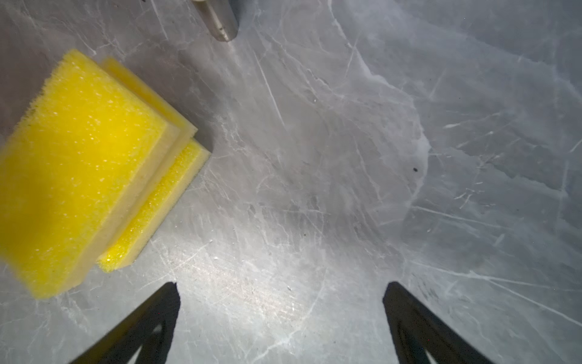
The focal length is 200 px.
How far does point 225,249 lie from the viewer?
0.169 metres

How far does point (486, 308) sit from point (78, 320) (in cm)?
33.1

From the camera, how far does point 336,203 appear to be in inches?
6.35

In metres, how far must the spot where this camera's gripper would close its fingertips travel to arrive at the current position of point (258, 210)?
0.079

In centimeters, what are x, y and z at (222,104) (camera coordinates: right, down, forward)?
(-5.2, -5.6, 17.2)

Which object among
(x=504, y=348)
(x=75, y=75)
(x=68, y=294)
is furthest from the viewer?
(x=68, y=294)

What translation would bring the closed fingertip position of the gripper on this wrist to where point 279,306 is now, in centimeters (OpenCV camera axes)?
(-0.3, 4.7, 6.9)

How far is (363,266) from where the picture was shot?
15.8 cm

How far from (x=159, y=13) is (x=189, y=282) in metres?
0.220

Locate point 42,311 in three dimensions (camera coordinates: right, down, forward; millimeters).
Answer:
(-217, 113, 183)

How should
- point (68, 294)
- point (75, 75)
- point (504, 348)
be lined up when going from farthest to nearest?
point (68, 294), point (504, 348), point (75, 75)

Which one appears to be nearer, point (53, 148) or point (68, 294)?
point (53, 148)

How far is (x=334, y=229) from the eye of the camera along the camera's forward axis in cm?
16.1

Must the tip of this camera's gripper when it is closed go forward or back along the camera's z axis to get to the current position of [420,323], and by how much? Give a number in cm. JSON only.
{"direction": "back", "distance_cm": 2.2}

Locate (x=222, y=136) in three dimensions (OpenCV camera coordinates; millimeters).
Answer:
(-52, -31, 171)

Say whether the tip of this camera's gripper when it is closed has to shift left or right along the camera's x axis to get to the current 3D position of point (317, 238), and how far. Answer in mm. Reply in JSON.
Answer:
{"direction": "right", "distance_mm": 28}

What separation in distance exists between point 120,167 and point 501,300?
26.5 cm

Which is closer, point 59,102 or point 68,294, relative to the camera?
point 59,102

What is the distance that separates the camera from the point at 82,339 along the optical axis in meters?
0.178

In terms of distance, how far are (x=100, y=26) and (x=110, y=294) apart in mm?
224

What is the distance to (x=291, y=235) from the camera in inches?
6.45

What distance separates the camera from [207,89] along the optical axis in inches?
6.84

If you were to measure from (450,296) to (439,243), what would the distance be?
37mm

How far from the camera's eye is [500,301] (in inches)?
5.85

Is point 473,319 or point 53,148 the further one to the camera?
point 473,319

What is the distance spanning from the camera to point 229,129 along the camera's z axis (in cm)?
17.1

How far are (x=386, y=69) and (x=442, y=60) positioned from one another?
0.136ft
